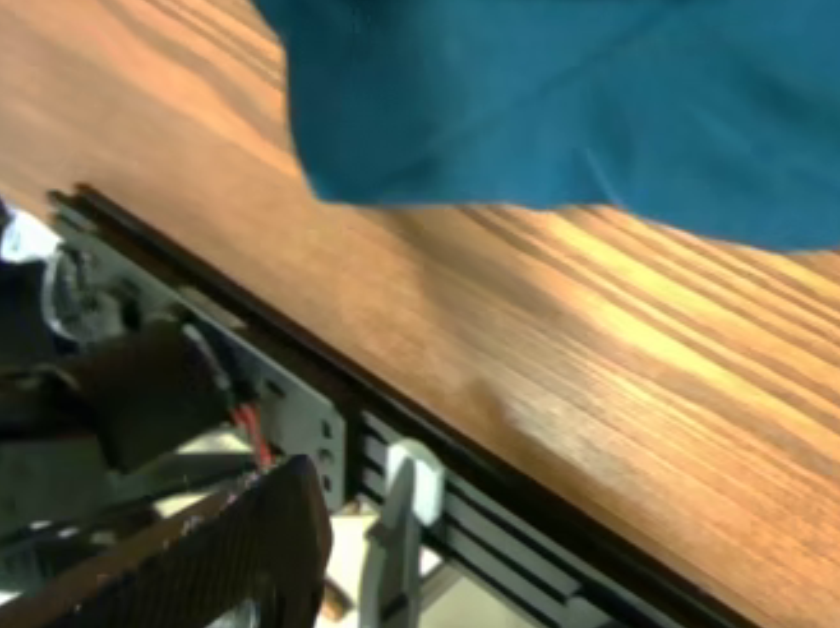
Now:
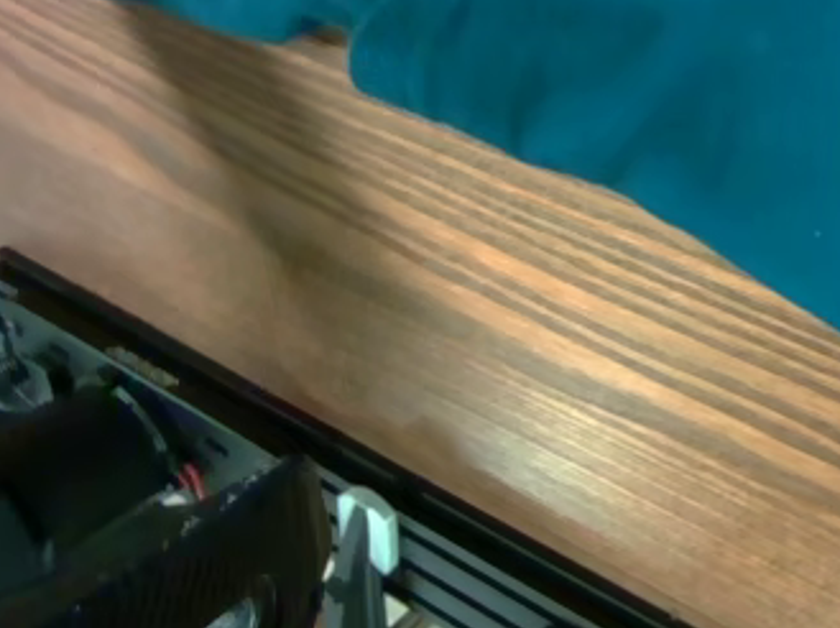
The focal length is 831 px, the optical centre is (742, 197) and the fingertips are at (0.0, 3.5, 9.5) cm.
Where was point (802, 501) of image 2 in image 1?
out of view
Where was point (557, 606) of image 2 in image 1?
[592, 569]
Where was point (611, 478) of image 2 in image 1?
[656, 452]
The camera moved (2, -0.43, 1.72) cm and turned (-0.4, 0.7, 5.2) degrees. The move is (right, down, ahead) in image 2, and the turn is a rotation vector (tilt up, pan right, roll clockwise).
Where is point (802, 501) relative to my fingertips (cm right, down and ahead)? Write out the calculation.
Match in image 1: out of view, so can't triangulate
Depth: about 26.6 cm
Right of the camera = (x - centre x) * depth / focal length = (802 - 742) * 26.6 / 831 = 1.9 cm
Down from the camera = (y - centre y) * depth / focal length = (501 - 197) * 26.6 / 831 = 9.7 cm
Offset = (right, down, depth) - fingertips = (1.9, 9.7, 26.6) - (0.0, 3.5, 9.5) = (1.9, 6.2, 17.1) cm
Is that point where the fingertips would close? no
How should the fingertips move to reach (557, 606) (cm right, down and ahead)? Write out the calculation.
Match in image 1: (592, 569)
Lens distortion: small
With the camera's turn undone = (592, 569) rotated by (0.4, -0.7, -5.2) degrees = (616, 575)
Disparity in x = 616 - 557 = 59 px
Pixels from centre = 616 - 742 = -126 px
Depth = (focal length * move right - pixels from centre * move ahead) / disparity = (831 * 2 - (-126) * 1.72) / 59 = (1662 - (-216.72)) / 59 = 1878.72 / 59 = 31.8 cm
Right of the camera = (x - centre x) * depth / focal length = (557 - 742) * 31.8 / 831 = -7.1 cm
Down from the camera = (y - centre y) * depth / focal length = (606 - 197) * 31.8 / 831 = 15.7 cm
Offset = (right, down, depth) - fingertips = (-7.1, 15.7, 31.8) - (0.0, 3.5, 9.5) = (-7.1, 12.2, 22.3) cm
Is that point where the fingertips would close? no
